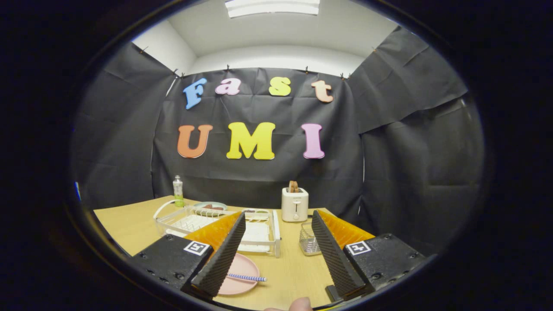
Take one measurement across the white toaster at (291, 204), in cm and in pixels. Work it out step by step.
Physical size ≈ 12.6 cm
Endpoints: (281, 204), (308, 204)
Apparent size = 308 - 281 = 27 px
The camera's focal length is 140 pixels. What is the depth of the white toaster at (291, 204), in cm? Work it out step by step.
Depth = focal length · physical size / apparent size = 140 · 12.6 / 27 = 65.3 cm
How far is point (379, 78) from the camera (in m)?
0.651
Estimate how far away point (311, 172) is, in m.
1.000
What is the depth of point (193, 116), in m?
0.950
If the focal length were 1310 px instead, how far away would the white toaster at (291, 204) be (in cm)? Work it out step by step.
Depth = focal length · physical size / apparent size = 1310 · 12.6 / 27 = 611.3 cm
